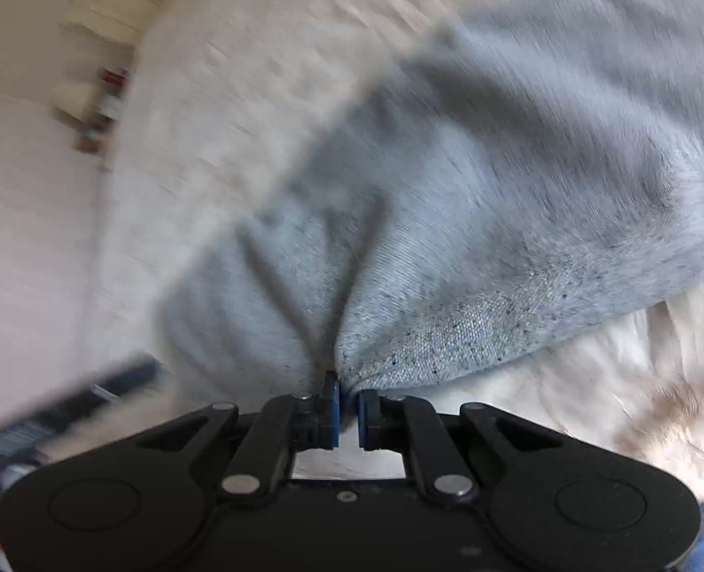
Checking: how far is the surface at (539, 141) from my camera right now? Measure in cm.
13.6 cm
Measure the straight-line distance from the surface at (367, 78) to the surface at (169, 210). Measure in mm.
324 mm
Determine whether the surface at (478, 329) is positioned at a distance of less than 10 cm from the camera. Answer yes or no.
no
